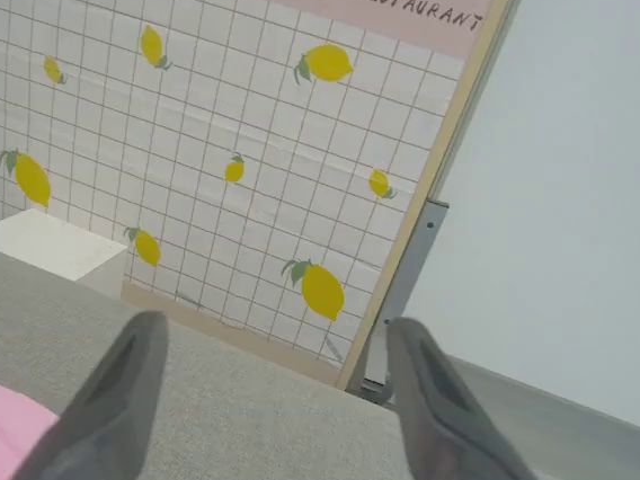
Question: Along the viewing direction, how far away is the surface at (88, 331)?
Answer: I'd estimate 16.4 in.

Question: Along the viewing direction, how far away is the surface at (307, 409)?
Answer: I'd estimate 16.6 in.

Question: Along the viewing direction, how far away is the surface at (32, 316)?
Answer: I'd estimate 16.1 in.

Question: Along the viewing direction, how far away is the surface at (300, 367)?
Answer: I'd estimate 40.1 in.

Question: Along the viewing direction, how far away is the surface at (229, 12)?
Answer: I'd estimate 33.0 in.

